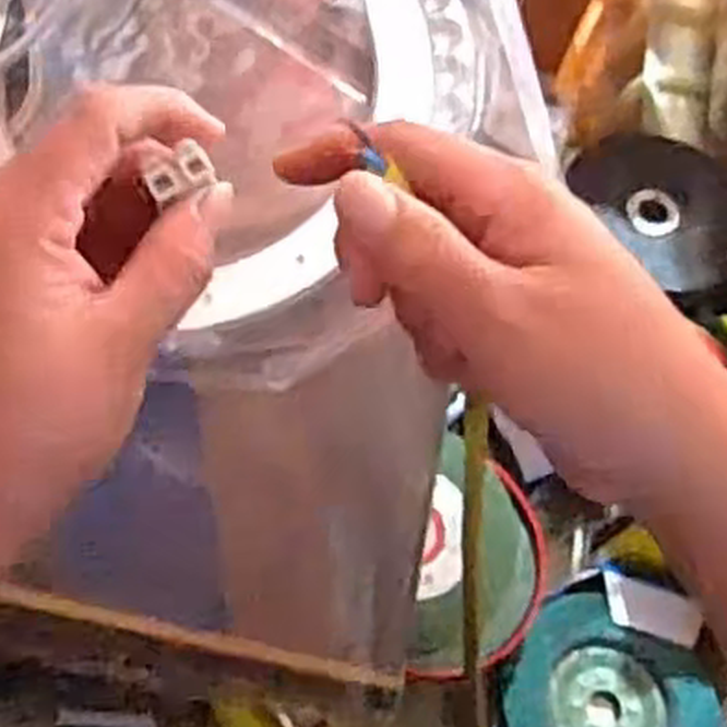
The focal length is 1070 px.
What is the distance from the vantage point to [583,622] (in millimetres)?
582

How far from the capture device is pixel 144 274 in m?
0.273

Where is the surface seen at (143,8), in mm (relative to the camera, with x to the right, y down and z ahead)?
(-90, -145, 414)

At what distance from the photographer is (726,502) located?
294 mm

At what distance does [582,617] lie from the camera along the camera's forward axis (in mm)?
580

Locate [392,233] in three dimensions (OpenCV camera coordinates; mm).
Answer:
(7, -34, 276)

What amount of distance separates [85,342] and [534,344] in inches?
4.43

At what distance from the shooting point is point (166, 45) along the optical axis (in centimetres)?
41.1

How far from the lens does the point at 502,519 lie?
564mm

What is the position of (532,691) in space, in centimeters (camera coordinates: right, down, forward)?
(7.8, 15.3, 56.5)

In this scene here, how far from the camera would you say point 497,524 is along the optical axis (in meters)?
0.565

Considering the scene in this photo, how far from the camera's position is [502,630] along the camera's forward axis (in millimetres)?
566

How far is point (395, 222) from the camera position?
27.6 cm
